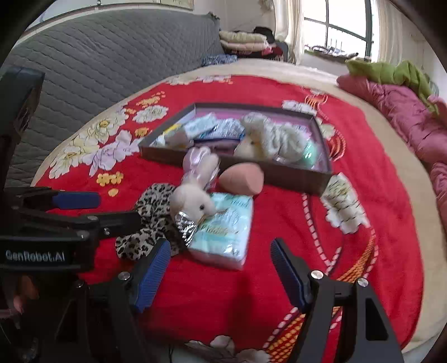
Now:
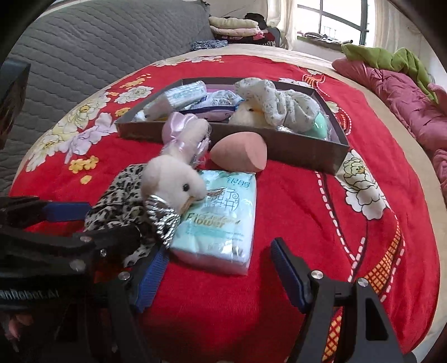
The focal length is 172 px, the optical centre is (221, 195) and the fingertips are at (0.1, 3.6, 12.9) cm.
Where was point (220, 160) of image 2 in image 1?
[226, 185]
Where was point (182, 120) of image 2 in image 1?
[198, 155]
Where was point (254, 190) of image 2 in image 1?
[251, 209]
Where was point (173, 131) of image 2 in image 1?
[192, 164]
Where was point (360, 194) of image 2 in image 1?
[340, 212]
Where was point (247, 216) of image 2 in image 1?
[244, 228]
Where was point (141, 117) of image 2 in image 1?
[161, 143]
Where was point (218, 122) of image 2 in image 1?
[225, 151]
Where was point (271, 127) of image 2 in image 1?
[267, 160]
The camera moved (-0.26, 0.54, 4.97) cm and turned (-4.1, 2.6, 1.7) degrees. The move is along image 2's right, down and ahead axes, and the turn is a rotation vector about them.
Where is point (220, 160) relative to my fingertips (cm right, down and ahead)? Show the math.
Same point in image 1: (226, 185)
Lens distortion: small
Corrected for the turn = (226, 185) rotated by (4.1, -2.6, -1.7) degrees = (218, 173)
Disparity in y = 173 - 160 = 13 px
Pixels from centre = 173 - 195 = -22 px
Depth = (focal length * move down - pixels from centre * move ahead) / disparity = (172 * 0.54 - (-22) * 4.97) / 13 = (92.88 - (-109.34)) / 13 = 202.22 / 13 = 15.6 cm
Right of the camera = (x - centre x) * depth / focal length = (220 - 221) * 15.6 / 172 = -0.1 cm
Down from the camera = (y - centre y) * depth / focal length = (160 - 195) * 15.6 / 172 = -3.2 cm
From the fingertips = (right, down, depth) - fingertips = (-0.1, -3.2, 15.6) - (0.1, 3.6, 12.9) = (-0.2, -6.8, 2.7) cm
Between the fingers? no
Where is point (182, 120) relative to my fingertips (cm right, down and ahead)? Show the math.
Same point in image 1: (198, 155)
Lens distortion: too large to triangulate
Depth ≈ 12.8 cm
Right of the camera ≈ -3.3 cm
Down from the camera ≈ -6.1 cm
From the fingertips = (right, down, depth) - fingertips = (-3.3, -6.1, 12.8) - (0.1, 3.6, 12.9) = (-3.4, -9.7, -0.1) cm
Between the fingers? no
